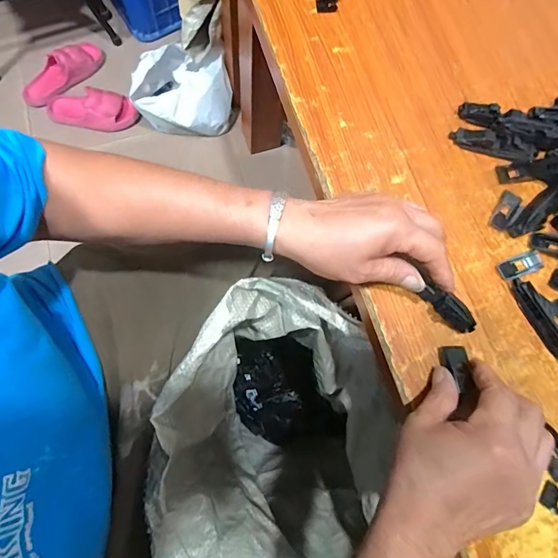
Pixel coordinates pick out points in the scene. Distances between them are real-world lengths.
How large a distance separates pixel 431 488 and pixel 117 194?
0.30 metres

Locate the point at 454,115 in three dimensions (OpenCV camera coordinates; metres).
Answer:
(0.178, -0.168, 0.404)

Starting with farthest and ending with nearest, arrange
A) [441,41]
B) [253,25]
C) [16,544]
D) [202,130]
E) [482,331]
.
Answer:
1. [202,130]
2. [253,25]
3. [441,41]
4. [482,331]
5. [16,544]

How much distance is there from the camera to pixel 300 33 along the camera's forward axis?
0.41 metres

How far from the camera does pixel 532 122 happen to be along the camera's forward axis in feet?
1.28

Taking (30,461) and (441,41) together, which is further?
(441,41)

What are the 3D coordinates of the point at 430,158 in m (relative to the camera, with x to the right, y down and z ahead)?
(0.148, -0.121, 0.393)

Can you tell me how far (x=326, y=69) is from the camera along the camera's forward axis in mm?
404

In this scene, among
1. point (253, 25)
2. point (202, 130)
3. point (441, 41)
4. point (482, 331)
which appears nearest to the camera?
point (482, 331)

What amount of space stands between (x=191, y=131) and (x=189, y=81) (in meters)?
0.12

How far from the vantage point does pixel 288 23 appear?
413 mm

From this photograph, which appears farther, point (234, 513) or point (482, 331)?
point (234, 513)

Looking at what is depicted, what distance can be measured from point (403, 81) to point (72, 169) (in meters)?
0.34

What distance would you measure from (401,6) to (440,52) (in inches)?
2.91

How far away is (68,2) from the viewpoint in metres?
1.08

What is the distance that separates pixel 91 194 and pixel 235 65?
69.9 centimetres

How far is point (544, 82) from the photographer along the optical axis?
0.42 m

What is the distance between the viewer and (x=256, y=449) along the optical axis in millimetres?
803

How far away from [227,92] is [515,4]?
2.182 feet

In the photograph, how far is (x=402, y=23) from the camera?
429 millimetres

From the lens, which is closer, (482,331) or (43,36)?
(482,331)

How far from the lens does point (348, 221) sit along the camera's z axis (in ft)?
0.98

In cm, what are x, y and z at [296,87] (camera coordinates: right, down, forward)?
(1.8, -19.8, 39.6)
